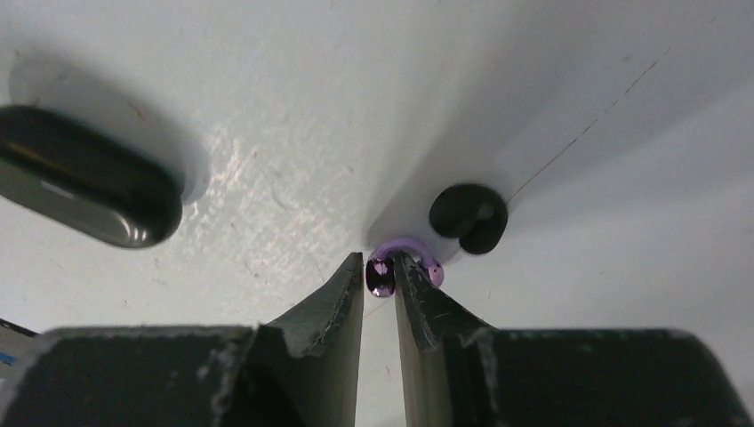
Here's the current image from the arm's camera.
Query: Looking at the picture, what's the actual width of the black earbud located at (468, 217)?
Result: ~24 mm
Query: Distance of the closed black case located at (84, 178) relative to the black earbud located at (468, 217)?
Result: ~123 mm
